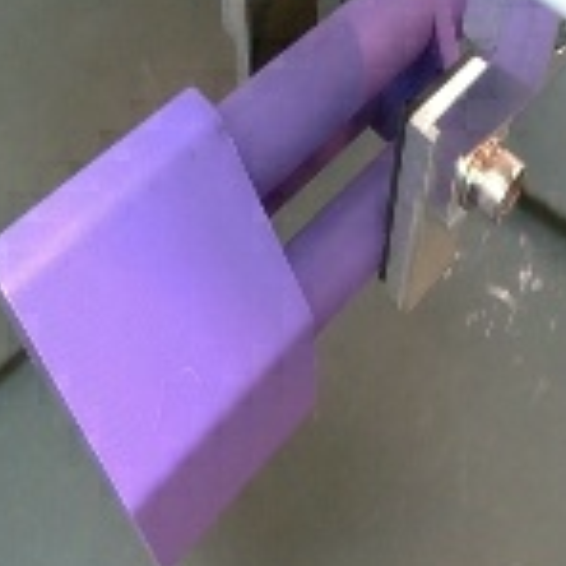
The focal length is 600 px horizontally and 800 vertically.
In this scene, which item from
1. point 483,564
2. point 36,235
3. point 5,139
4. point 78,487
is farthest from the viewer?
point 5,139

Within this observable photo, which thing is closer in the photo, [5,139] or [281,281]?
[281,281]

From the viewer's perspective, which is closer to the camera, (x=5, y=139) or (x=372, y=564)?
(x=372, y=564)

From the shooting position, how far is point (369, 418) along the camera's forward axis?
235mm

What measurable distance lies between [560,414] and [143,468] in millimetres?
184

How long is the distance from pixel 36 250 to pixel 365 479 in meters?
0.151

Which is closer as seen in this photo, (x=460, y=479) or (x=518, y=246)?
(x=460, y=479)

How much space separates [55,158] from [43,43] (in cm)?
3.5

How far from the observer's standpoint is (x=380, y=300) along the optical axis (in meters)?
0.264

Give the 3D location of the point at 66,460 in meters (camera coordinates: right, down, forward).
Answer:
(-0.083, 0.052, 0.231)

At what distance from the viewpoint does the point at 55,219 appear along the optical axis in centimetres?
10.9

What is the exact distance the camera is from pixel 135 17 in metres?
0.273

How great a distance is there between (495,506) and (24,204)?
0.676 ft

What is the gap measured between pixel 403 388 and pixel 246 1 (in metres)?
0.138

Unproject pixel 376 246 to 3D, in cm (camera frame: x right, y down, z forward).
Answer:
(2.3, -0.7, 14.8)

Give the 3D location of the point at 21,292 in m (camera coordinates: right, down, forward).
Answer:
(-0.045, 0.001, 0.104)

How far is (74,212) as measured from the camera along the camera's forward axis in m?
0.110

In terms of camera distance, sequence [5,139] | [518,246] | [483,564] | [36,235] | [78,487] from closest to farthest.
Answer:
[36,235] < [483,564] < [78,487] < [5,139] < [518,246]

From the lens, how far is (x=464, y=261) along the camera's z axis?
0.273 m

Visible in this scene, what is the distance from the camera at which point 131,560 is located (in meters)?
0.212

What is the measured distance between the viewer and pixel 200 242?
0.382 ft

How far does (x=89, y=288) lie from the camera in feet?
0.354

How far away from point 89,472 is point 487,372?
16.1 centimetres
